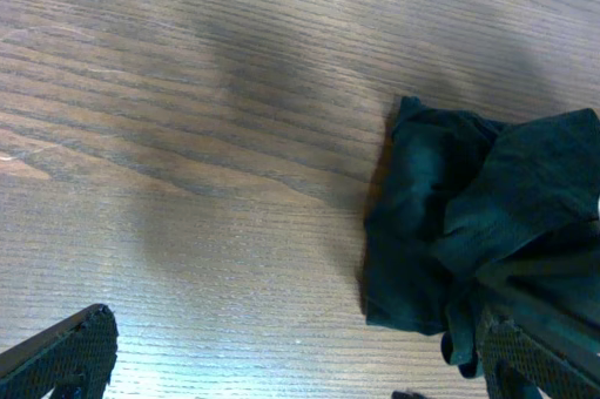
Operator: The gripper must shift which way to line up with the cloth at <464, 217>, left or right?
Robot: Easy: right.
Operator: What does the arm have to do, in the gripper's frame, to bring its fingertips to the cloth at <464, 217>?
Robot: Shift 95 millimetres right, 33 millimetres down and 109 millimetres forward.
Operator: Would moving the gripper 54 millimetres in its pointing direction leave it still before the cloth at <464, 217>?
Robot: Yes
